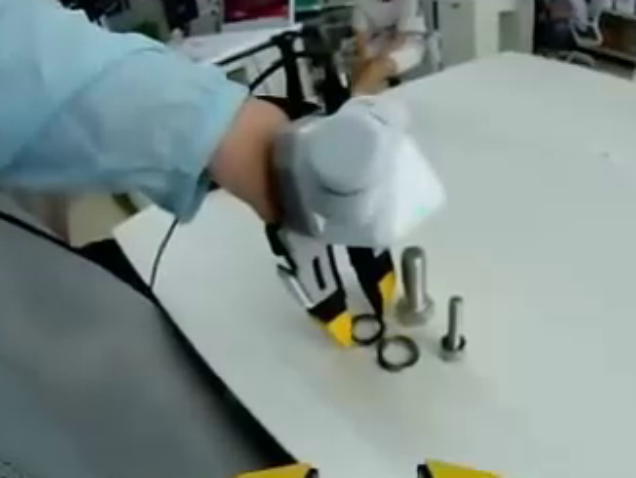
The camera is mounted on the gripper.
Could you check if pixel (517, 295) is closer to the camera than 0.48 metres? yep
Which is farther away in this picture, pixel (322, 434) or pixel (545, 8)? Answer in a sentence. Between pixel (322, 434) and pixel (545, 8), the one lying at greater depth is pixel (545, 8).
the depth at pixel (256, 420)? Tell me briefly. The image puts pixel (256, 420) at a depth of 0.291 metres.
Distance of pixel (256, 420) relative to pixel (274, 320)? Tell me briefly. distance from pixel (274, 320) to pixel (256, 420) is roughly 0.100 metres
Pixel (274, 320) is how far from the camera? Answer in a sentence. The distance between the camera and pixel (274, 320) comes out to 0.368 metres.
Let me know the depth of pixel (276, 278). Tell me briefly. Pixel (276, 278) has a depth from the camera of 0.416 metres.
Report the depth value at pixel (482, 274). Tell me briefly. Pixel (482, 274) has a depth from the camera of 0.363 metres.
